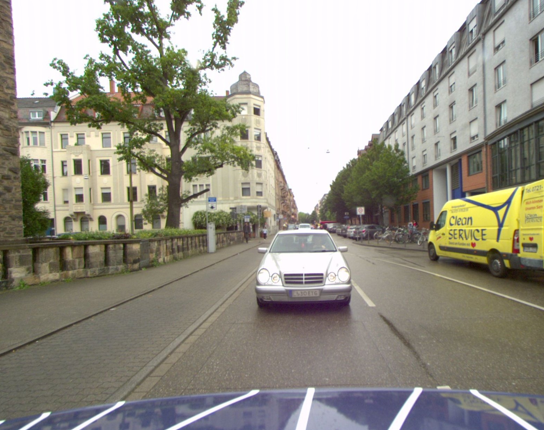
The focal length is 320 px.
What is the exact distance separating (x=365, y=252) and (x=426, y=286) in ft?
32.9

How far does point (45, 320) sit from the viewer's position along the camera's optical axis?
6207mm

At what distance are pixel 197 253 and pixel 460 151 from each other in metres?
24.4

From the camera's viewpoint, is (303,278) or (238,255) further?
(238,255)

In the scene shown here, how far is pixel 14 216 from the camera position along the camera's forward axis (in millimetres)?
11517

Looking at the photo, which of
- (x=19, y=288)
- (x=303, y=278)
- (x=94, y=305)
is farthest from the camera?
(x=19, y=288)

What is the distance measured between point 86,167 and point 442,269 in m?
45.3

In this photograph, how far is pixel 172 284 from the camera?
960cm

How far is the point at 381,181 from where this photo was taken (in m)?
34.0

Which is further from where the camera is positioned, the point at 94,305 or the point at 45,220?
the point at 45,220

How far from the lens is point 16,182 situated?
11650 mm

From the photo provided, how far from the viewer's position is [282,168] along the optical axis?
7985cm

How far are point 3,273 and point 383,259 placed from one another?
12.8 meters

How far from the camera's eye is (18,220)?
11561 mm

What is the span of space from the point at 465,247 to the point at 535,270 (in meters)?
3.11

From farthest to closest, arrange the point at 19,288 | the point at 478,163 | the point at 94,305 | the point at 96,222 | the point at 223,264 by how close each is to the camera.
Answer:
the point at 96,222, the point at 478,163, the point at 223,264, the point at 19,288, the point at 94,305

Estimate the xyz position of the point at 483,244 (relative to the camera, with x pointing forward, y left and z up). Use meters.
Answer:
(8.57, -6.29, -0.85)

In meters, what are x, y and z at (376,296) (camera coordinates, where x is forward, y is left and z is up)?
(6.99, -2.48, -1.89)

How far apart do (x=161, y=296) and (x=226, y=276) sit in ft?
9.06

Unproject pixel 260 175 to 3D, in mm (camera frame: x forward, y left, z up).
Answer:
(42598, 1032, 5165)

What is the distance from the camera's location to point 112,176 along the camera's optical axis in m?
44.8

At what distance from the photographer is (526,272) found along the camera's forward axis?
705cm

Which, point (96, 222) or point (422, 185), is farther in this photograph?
point (96, 222)
